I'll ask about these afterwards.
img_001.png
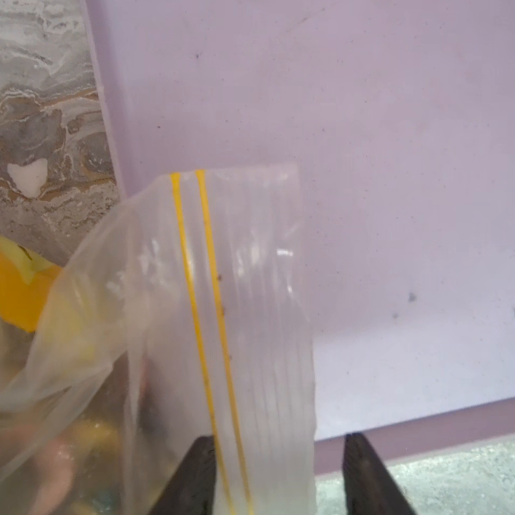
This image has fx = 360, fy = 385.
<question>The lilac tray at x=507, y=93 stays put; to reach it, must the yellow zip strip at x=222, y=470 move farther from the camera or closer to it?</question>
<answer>farther</answer>
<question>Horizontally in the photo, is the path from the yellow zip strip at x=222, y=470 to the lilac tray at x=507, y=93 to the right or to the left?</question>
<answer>right</answer>
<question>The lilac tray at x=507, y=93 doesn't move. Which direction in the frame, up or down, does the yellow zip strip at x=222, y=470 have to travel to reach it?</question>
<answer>up</answer>
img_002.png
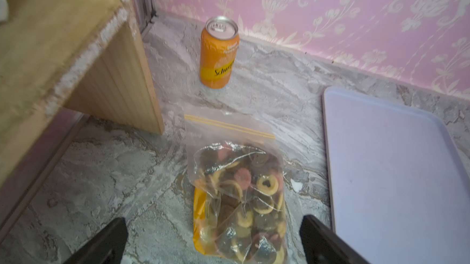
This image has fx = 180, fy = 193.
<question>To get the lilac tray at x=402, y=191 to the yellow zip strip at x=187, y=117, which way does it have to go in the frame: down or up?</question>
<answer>up</answer>
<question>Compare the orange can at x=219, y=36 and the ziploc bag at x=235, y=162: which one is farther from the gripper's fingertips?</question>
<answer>orange can</answer>
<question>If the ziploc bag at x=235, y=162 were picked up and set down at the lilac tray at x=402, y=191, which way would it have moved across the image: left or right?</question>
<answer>right</answer>
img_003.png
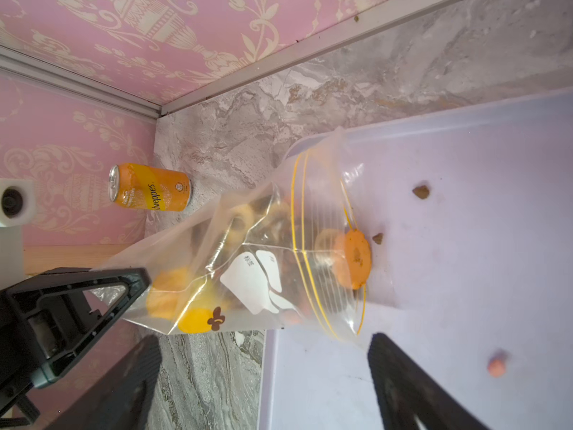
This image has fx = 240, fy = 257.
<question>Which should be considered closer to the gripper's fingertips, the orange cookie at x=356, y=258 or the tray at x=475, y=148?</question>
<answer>orange cookie</answer>
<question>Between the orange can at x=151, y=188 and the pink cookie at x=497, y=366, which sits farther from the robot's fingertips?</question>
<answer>orange can</answer>
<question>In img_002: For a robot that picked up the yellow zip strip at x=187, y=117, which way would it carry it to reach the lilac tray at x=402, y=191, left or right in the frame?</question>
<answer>right</answer>
